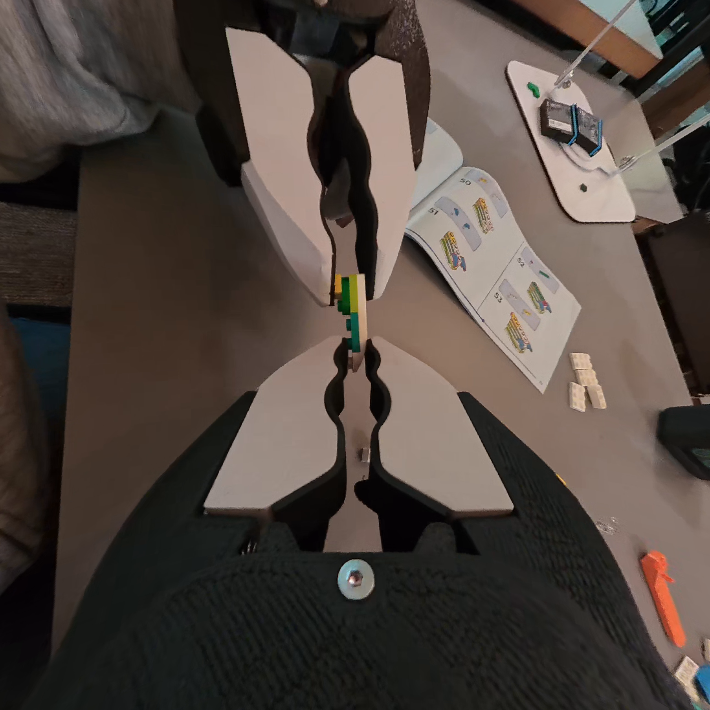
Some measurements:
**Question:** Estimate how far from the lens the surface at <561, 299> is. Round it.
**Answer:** around 13 inches

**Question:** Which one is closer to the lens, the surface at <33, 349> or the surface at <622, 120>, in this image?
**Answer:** the surface at <33, 349>

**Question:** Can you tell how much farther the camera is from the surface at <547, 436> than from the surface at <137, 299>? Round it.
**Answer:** around 4 inches

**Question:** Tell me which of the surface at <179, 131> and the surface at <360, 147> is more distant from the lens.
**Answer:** the surface at <179, 131>

